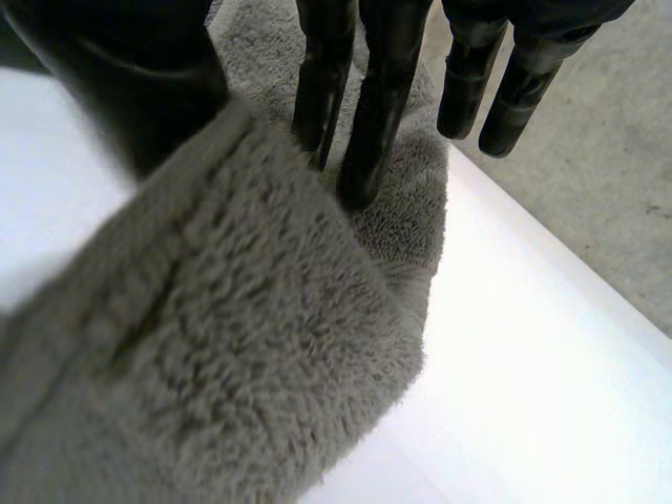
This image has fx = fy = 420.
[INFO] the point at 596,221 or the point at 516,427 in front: the point at 516,427
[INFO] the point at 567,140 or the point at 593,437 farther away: the point at 567,140
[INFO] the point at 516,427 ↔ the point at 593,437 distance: 7 centimetres
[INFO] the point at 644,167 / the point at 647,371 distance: 28 centimetres
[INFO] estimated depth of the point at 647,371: 39 centimetres
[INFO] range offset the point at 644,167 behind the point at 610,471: 31 centimetres
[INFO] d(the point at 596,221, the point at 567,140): 12 centimetres
